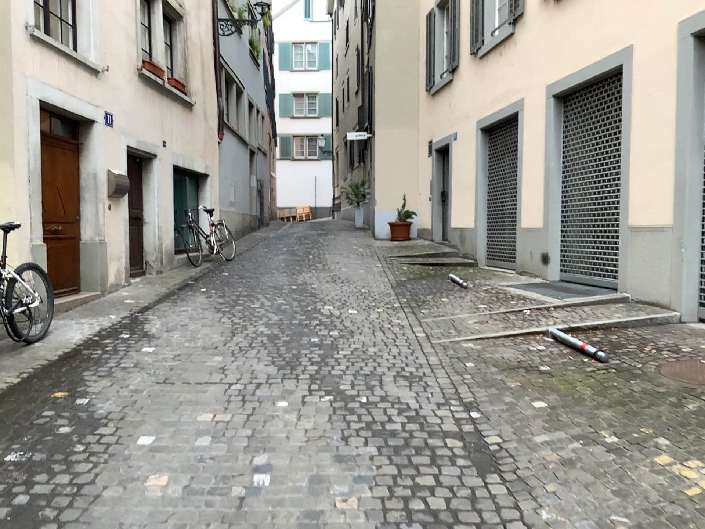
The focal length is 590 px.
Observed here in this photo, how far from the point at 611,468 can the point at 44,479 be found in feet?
8.75

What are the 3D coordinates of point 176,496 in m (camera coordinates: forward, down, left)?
(2.61, 1.02, 0.76)

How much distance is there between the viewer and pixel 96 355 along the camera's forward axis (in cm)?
470

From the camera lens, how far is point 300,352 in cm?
482

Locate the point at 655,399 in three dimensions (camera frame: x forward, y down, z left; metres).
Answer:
(3.54, 0.81, -1.85)

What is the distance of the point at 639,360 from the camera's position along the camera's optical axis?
423cm

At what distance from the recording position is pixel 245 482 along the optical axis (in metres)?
2.75

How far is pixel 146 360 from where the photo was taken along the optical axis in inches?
180

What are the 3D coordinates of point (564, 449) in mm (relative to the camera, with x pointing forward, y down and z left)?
(3033, 949, -1122)

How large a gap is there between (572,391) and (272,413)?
1.92 m

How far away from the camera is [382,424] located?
342 cm

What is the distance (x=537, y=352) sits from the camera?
184 inches

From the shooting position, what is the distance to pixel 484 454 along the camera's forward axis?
3039 millimetres

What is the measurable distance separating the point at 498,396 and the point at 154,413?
2.15m

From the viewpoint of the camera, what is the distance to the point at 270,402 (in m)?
3.73

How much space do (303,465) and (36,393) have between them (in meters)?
1.99
